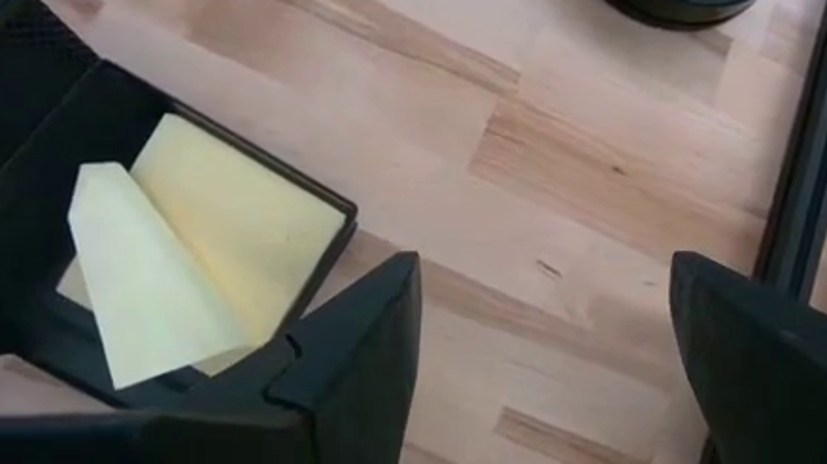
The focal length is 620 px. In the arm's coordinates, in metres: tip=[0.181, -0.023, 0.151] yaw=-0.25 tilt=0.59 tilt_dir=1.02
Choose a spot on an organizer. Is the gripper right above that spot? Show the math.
Organizer: at (21, 108)
Spot straight below the gripper: (449, 289)
Offset right in the picture ≈ -0.141 m
Offset up in the picture ≈ 0.053 m
Picture right, in the arm's axes = (cos(yaw), sin(yaw)) = (cos(-0.25), sin(-0.25)) = (0.969, -0.247)
Picture up, in the arm's axes = (-sin(yaw), cos(yaw)) = (0.247, 0.969)
Move = offset right × picture right + offset up × picture up = -0.141 × (0.969, -0.247) + 0.053 × (0.247, 0.969) = (-0.124, 0.086) m
Goal = tip + move = (0.181, -0.023) + (-0.124, 0.086) = (0.057, 0.063) m
Length of the move = √((-0.124)² + 0.086²) = 0.151 m
Lined up (within 0.02 m)? 0.151 ≥ 0.02, so no
